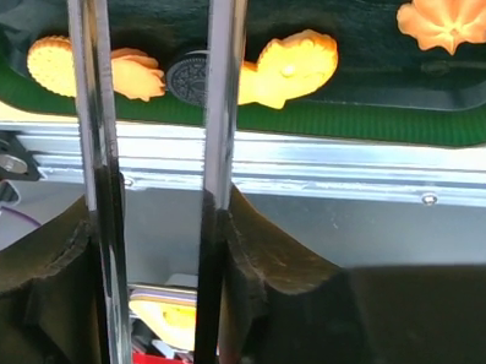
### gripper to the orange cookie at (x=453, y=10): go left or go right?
I'm going with right.

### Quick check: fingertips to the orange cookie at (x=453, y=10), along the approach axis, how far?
Looks like 89 millimetres.

